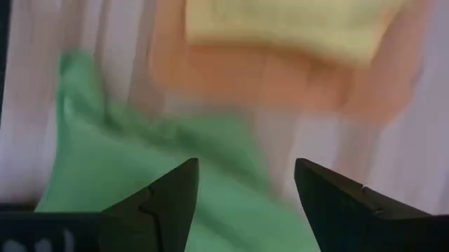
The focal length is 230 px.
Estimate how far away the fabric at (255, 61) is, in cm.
22.7
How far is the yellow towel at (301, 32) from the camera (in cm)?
18.6
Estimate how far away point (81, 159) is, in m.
0.226
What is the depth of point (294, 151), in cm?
23.1
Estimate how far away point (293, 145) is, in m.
0.231
